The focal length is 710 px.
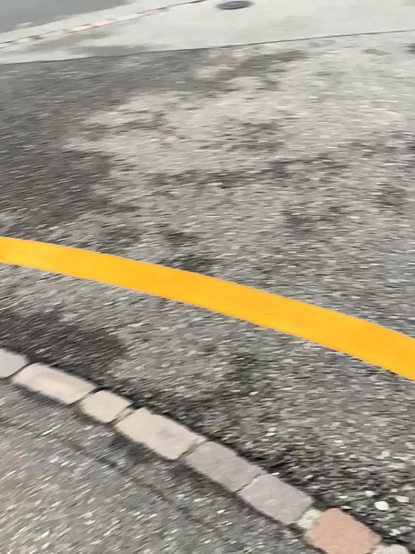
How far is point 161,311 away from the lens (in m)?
2.24

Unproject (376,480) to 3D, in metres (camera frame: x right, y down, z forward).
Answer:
(0.38, 0.45, 1.60)

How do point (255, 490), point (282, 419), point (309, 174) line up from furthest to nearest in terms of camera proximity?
point (309, 174) > point (282, 419) > point (255, 490)

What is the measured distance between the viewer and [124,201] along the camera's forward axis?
2.92 metres

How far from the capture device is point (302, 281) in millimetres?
2287

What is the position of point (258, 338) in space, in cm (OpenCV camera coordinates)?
(15, 18, 208)

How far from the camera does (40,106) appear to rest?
4072mm

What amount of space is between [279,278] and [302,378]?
19.3 inches

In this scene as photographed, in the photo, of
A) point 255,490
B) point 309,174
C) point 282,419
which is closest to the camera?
point 255,490

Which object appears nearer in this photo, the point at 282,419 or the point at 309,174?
the point at 282,419

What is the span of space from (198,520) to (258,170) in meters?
1.81

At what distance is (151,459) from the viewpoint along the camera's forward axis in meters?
1.69

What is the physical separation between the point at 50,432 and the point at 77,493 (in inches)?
8.8

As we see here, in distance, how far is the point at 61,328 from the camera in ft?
7.23

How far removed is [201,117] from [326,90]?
71cm

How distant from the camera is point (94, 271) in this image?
2.46 meters

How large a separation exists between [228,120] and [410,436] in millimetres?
2240

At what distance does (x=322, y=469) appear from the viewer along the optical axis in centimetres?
164

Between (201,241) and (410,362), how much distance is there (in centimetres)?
94

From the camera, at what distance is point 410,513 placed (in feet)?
4.99

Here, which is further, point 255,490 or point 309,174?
point 309,174

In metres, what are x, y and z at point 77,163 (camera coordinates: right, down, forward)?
(-0.61, -0.53, 3.31)
